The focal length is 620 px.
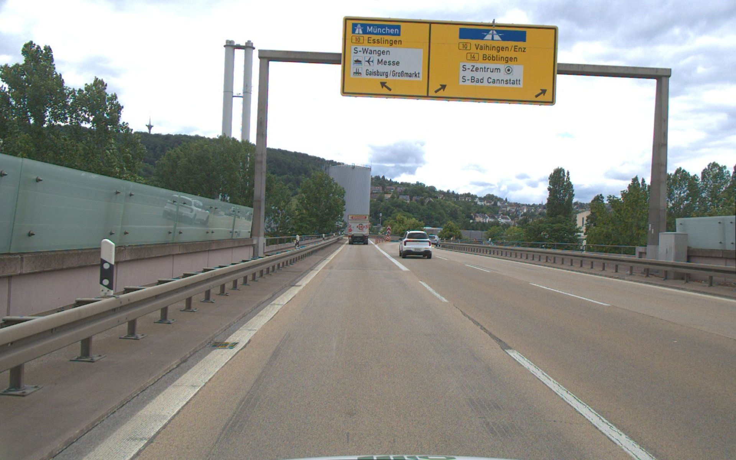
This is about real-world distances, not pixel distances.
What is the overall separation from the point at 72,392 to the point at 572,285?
54.2 ft

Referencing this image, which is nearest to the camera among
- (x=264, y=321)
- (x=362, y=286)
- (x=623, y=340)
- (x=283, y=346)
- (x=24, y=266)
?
(x=24, y=266)

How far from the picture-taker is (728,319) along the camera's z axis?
11.4 m

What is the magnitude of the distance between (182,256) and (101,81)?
16.6 meters

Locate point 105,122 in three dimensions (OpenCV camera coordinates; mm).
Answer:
(-11188, -4112, 25844)

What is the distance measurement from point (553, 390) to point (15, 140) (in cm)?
2353

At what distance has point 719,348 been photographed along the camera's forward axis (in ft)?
27.4

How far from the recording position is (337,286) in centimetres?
1766

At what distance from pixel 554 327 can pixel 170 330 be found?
19.7 ft

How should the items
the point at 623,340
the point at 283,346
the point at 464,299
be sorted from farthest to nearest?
the point at 464,299 > the point at 623,340 > the point at 283,346

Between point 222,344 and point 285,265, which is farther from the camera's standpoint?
point 285,265

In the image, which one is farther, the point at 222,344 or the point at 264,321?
the point at 264,321

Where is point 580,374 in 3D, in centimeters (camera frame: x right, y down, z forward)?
(223, 152, 668)

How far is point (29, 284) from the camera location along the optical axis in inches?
279

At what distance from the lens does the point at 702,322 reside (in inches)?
426

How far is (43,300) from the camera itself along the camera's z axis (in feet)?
24.5

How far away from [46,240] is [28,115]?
20419 mm

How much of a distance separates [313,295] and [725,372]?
31.7ft

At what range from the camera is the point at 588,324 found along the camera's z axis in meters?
10.6

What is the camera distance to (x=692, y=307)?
13.2 m

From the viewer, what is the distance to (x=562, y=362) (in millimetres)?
7319

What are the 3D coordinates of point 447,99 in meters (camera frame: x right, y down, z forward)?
(2.72, -4.48, 22.97)

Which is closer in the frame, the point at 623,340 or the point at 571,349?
the point at 571,349
